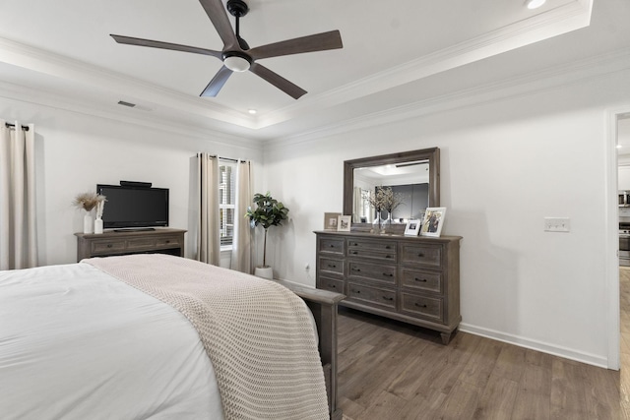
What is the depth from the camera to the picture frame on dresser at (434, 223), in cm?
312.4
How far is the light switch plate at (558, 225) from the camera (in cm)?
264.3
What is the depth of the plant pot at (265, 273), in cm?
487.1
